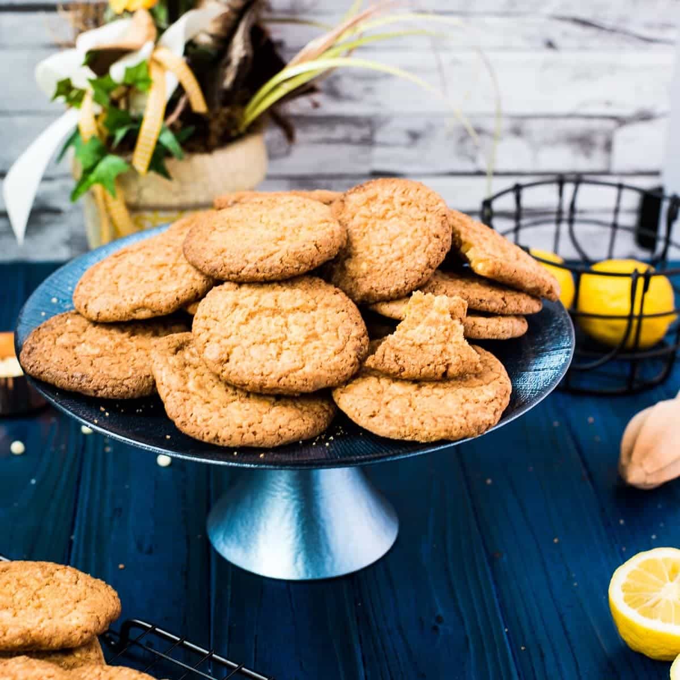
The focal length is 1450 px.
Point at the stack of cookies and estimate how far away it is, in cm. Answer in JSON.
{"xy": [301, 317], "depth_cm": 68.1}
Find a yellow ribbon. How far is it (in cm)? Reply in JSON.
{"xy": [143, 136], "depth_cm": 90.7}
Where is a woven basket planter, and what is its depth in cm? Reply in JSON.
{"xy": [185, 185], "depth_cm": 96.4}
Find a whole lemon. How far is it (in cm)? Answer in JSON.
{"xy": [557, 275], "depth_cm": 91.6}
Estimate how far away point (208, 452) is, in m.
0.655
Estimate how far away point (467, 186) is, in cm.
111.1
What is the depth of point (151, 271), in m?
0.722
